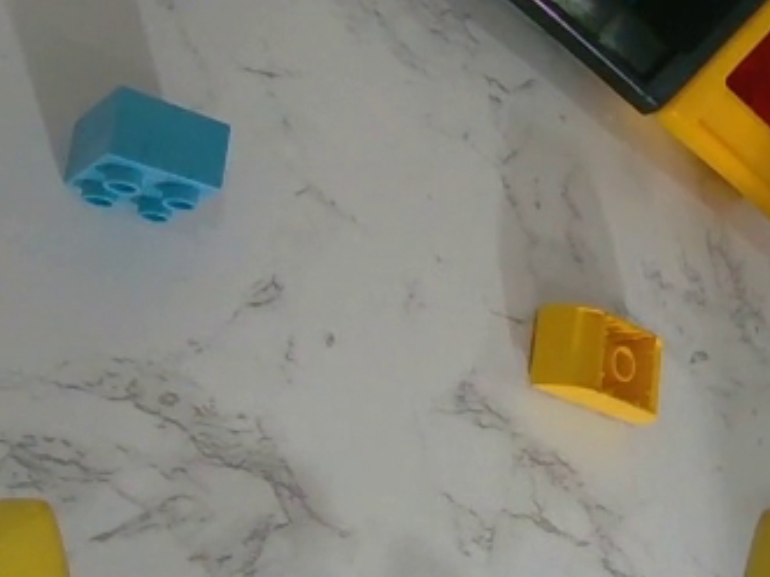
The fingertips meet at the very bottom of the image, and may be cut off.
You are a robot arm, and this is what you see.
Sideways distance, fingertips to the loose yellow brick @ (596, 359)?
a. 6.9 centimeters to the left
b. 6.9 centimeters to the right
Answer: b.
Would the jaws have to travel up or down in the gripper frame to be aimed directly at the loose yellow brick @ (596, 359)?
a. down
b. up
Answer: a.
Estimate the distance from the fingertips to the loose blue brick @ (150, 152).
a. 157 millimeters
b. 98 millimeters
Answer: a.
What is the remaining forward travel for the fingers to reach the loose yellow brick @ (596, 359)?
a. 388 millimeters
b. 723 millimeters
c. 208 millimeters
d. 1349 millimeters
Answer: c.
